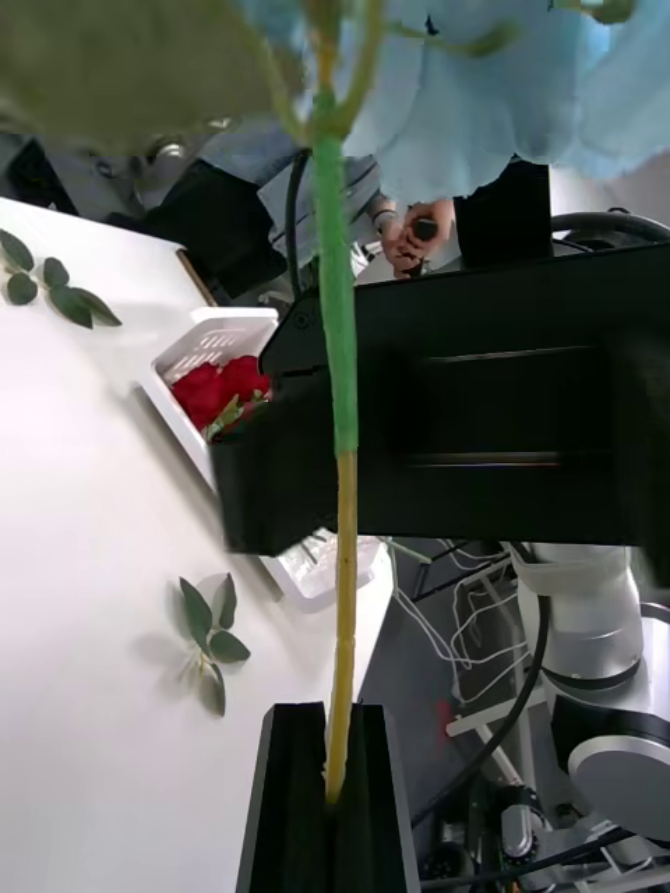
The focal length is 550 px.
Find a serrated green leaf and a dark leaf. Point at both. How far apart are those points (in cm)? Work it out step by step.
Serrated green leaf: at (198, 618), depth ≈ 51.7 cm
Dark leaf: at (224, 646), depth ≈ 53.2 cm
Offset in the image plane ≈ 3.8 cm
Depth offset = 53.2 − 51.7 = 1.5 cm
Distance = √(offset in the image plane² + depth offset²) = √(3.8² + 1.5²) = 4.1 cm
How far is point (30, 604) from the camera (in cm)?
39.2
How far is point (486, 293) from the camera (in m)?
0.12
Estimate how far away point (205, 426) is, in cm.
64.2
